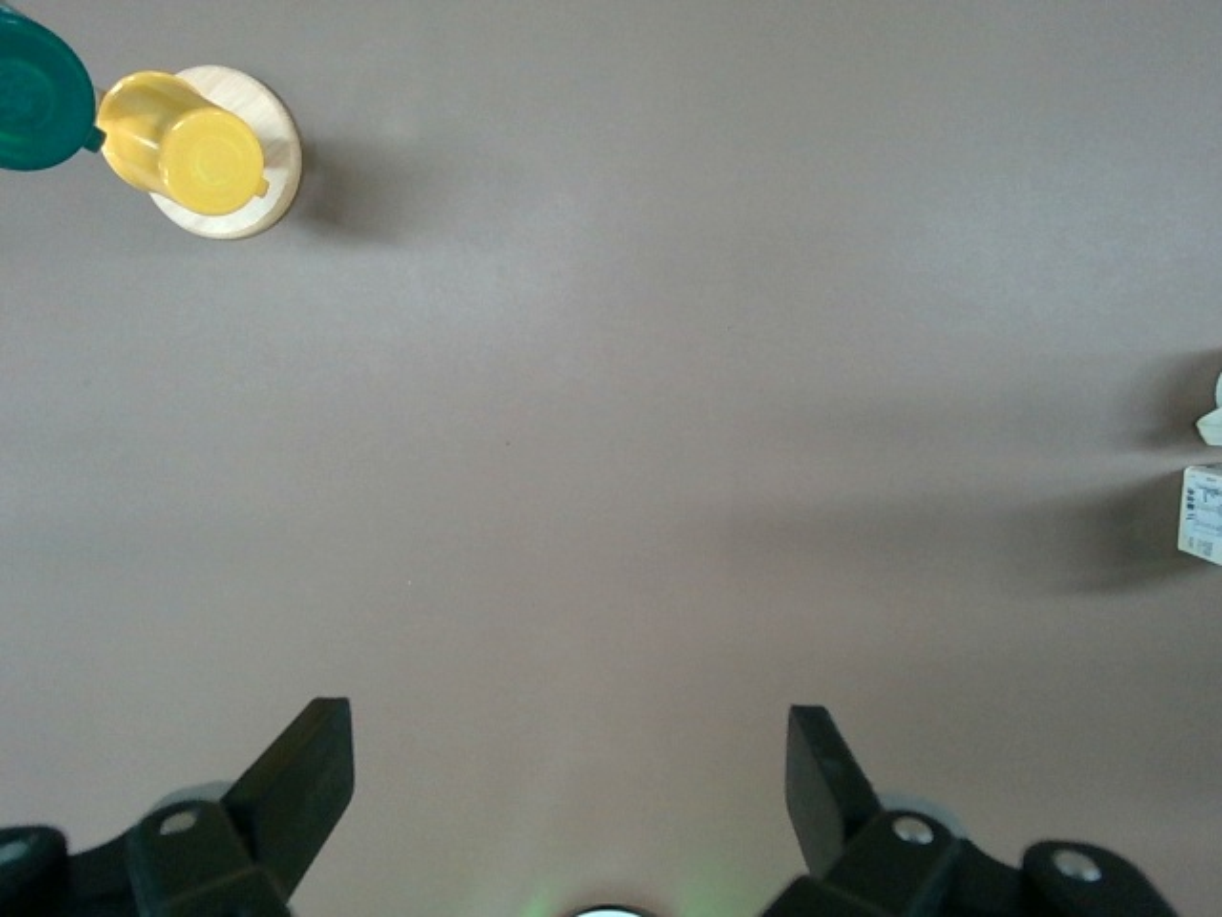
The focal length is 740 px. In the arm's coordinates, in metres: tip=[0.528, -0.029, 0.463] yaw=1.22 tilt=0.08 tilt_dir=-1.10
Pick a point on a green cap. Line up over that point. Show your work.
Green cap: pixel (48, 104)
Going straight down, the gripper lands at: (635, 458)
Gap right in the image ≈ -0.301 m
Gap up in the image ≈ 0.224 m
Image right, in the arm's axes = (cos(yaw), sin(yaw)) = (cos(1.22), sin(1.22)) = (0.344, 0.939)
Image up, in the arm's axes = (-sin(yaw), cos(yaw)) = (-0.939, 0.344)
Move = gap right × image right + gap up × image up = -0.301 × (0.344, 0.939) + 0.224 × (-0.939, 0.344) = (-0.314, -0.206) m
Goal = tip + move = (0.528, -0.029) + (-0.314, -0.206) = (0.214, -0.235) m
Distance to move = √((-0.314)² + (-0.206)²) = 0.376 m
Lined up already (within 0.02 m)? 0.376 ≥ 0.02, so no
